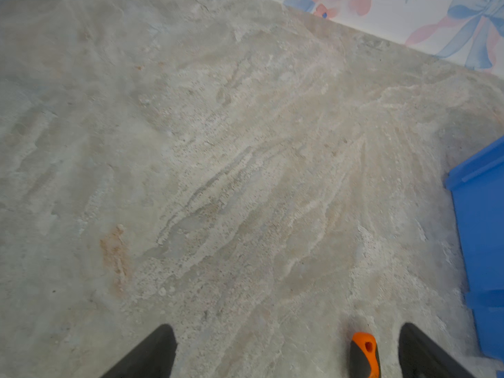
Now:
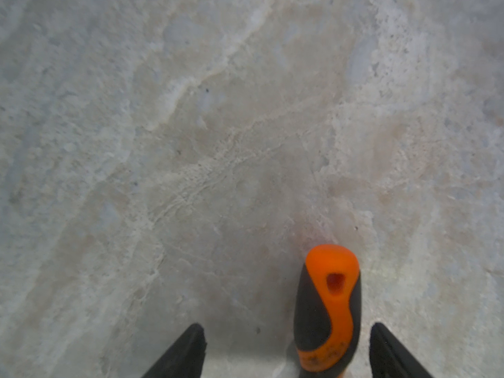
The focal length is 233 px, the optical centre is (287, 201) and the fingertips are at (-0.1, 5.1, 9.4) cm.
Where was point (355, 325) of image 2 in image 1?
[379, 369]
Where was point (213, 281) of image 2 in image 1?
[307, 356]
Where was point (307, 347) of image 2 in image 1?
out of view
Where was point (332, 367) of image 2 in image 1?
out of view
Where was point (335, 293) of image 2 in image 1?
[369, 351]
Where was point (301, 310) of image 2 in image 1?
[355, 362]
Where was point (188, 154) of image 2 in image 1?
[295, 290]
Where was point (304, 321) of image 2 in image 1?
[358, 367]
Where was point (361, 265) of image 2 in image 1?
[375, 341]
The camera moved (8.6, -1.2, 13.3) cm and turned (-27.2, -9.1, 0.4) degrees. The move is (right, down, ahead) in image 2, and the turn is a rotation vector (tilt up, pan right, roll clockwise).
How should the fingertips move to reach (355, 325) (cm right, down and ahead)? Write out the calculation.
In image 1: (379, 369)
Lens distortion: small, but non-square pixels can throw off triangulation
Estimated depth ~ 8.3 cm
Right of the camera ~ 2.4 cm
Down from the camera ~ 4.1 cm
From the fingertips = (right, down, depth) - fingertips = (2.4, 4.1, 8.3) - (-0.1, 5.1, 9.4) = (2.5, -1.0, -1.1) cm
Between the fingers? maybe
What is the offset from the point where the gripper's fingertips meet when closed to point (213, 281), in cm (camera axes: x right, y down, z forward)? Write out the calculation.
In image 1: (307, 356)
Lens distortion: small
With the camera's turn undone = (307, 356) rotated by (27.2, 9.1, -0.4) degrees = (340, 229)
Parallax in x = 340 - 213 = 127 px
Pixels from centre = 340 - 287 = 53 px
Depth = (focal length * move right - pixels from centre * move ahead) / parallax = (233 * 8.6 - 53 * 13.3) / 127 = (2003.8 - 704.9) / 127 = 1298.9 / 127 = 10.2 cm
Right of the camera ~ -3.2 cm
Down from the camera ~ 3.3 cm
From the fingertips = (right, down, depth) - fingertips = (-3.2, 3.3, 10.2) - (-0.1, 5.1, 9.4) = (-3.1, -1.8, 0.8) cm
Between the fingers? no
